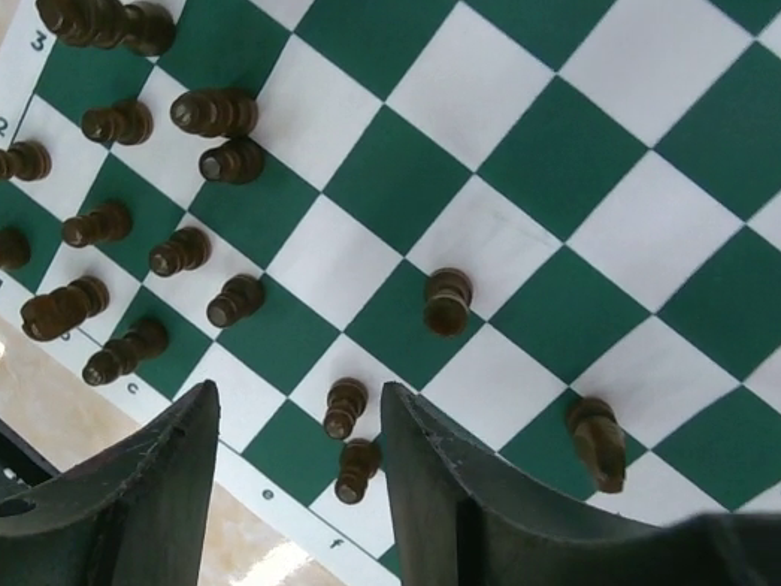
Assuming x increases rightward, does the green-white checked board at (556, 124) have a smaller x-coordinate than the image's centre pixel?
No
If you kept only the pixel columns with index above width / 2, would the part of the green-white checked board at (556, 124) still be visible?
Yes
